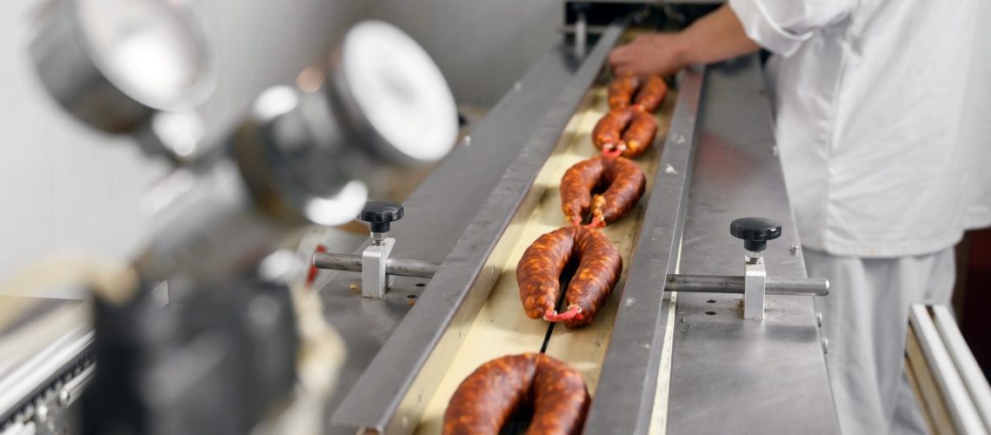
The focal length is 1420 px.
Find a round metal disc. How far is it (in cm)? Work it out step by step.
Location: (395, 93)
Opposite edges: (351, 29), (439, 158)
Apparent size = √((439 - 351)² + (158 - 29)²) = 156 px
Actual size ≈ 10.9 cm
Depth = focal length × actual size / apparent size = 1420 × 10.9 / 156 = 99.2 cm
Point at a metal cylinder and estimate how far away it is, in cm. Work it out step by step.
Location: (737, 284)
Opposite edges: (666, 284), (828, 286)
Apparent size = √((828 - 666)² + (286 - 284)²) = 162 px
Actual size ≈ 16.8 cm
Depth = focal length × actual size / apparent size = 1420 × 16.8 / 162 = 147.3 cm
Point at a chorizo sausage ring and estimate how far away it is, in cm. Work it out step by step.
Location: (582, 279)
Opposite edges: (523, 302), (615, 247)
Apparent size = √((615 - 523)² + (302 - 247)²) = 107 px
Actual size ≈ 10.9 cm
Depth = focal length × actual size / apparent size = 1420 × 10.9 / 107 = 144.7 cm
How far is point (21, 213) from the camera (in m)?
2.102
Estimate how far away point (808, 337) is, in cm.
142.6
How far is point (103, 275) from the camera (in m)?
0.923
